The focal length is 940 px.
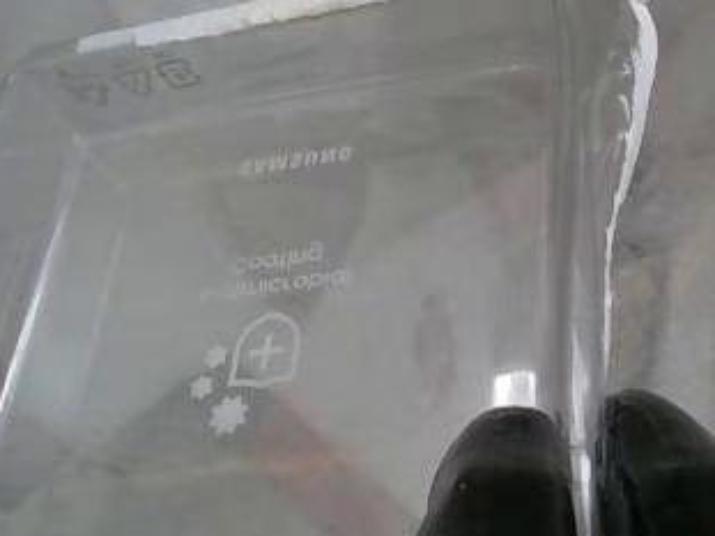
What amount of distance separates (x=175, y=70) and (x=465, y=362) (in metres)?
0.06

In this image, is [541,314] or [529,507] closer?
[529,507]

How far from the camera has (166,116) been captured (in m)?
0.16

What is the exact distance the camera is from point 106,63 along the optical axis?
156mm

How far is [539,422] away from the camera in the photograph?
85 mm

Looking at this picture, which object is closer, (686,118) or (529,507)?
(529,507)

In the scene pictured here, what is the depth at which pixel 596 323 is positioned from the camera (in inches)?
3.81

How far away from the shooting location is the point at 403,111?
14.3cm

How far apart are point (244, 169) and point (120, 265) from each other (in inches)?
0.96

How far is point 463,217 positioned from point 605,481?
6.2cm

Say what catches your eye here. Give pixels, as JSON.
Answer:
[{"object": "clear plastic packaging tray", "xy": [219, 392]}]

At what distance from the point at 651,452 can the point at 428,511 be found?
0.063 feet

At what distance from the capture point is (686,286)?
65.4 cm

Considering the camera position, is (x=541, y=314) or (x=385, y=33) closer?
(x=541, y=314)

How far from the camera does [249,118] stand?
0.15m

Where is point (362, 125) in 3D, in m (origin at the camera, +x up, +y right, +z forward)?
(0.021, 0.001, 0.146)

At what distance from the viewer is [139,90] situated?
0.16m

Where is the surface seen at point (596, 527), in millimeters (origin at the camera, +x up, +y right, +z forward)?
(-24, 22, 82)
